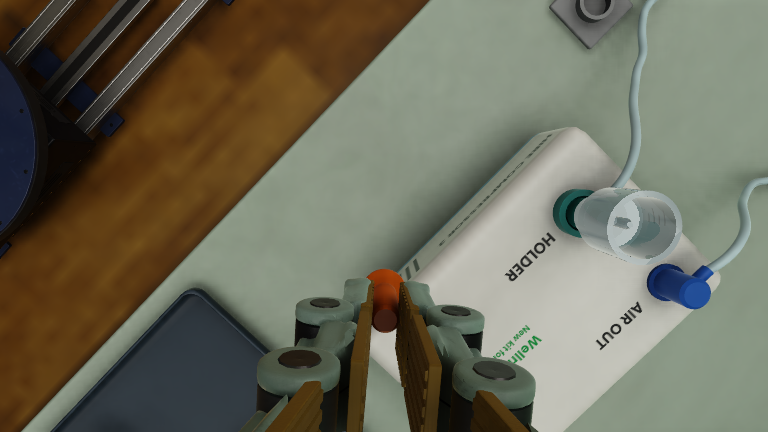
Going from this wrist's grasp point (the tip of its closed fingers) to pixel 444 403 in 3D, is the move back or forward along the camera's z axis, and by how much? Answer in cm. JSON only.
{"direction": "back", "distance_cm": 5.7}

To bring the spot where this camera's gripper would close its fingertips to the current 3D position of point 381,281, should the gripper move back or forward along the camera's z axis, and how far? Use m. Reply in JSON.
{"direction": "forward", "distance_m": 0.052}

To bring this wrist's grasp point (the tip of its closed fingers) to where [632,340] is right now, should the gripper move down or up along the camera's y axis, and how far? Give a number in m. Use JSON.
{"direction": "down", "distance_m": 0.040}

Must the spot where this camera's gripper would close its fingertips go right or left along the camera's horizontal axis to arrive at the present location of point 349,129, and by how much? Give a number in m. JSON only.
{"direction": "left", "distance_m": 0.030}

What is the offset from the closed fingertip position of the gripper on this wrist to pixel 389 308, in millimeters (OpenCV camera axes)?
(2, -7, 11)

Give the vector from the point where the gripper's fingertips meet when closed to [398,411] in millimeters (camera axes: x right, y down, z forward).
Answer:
(12, 131, 233)

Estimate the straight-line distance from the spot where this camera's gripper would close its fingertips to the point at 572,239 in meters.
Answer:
0.184

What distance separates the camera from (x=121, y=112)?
118.4 centimetres

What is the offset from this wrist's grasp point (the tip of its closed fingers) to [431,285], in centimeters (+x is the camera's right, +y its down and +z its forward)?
(3.2, 0.1, 13.1)

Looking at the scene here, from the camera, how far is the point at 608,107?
1.310 ft

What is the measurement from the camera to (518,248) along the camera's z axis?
323mm

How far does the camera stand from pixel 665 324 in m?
0.329

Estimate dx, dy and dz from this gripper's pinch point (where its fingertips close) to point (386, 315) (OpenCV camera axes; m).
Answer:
(0.000, -0.004, 0.011)

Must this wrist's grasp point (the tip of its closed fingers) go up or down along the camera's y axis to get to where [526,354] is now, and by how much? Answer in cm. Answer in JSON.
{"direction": "down", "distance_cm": 5.0}

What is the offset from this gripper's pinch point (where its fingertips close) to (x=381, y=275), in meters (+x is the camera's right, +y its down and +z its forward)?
(-0.002, -0.016, 0.055)

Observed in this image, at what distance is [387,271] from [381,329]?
0.163 ft

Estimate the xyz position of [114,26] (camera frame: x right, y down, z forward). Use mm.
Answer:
(-653, -459, 1135)

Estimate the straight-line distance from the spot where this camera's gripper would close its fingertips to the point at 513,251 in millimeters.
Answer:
158
